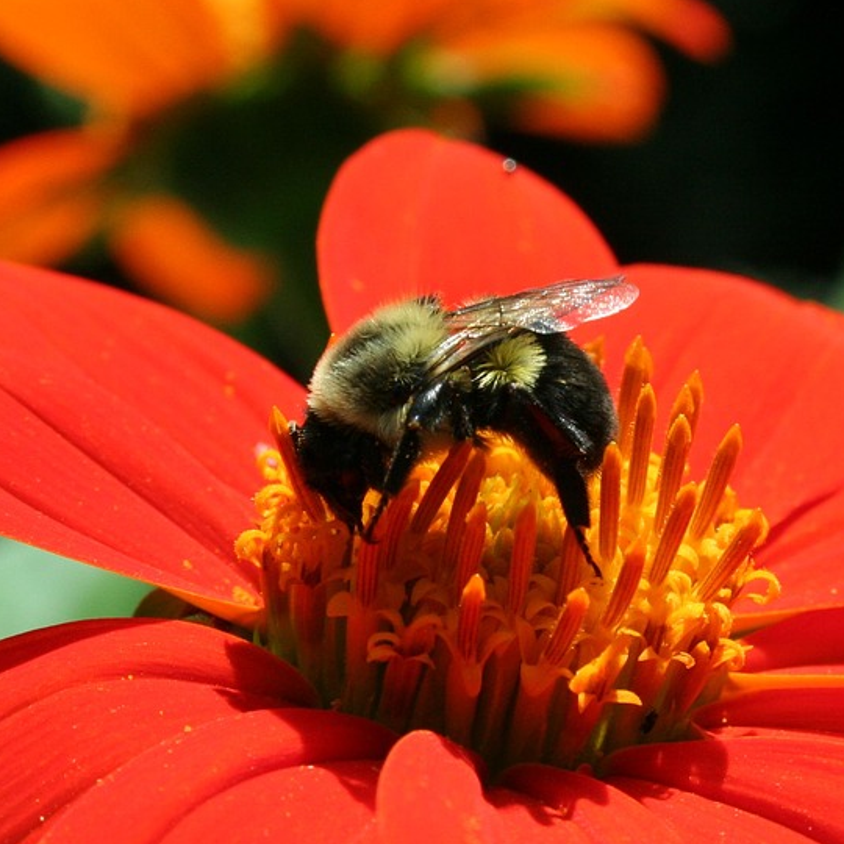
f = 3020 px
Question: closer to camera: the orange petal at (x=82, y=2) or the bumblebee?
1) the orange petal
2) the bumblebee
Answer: 2)

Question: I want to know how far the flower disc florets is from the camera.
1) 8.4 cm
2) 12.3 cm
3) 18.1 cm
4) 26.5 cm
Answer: 2)

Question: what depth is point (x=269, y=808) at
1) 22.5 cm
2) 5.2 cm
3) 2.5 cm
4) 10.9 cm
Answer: 4)

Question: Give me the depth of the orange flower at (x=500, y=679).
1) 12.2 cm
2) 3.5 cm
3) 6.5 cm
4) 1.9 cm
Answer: 1)

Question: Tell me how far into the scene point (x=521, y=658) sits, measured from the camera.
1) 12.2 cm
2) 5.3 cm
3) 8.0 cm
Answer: 1)

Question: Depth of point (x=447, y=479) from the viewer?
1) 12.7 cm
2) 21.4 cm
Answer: 1)

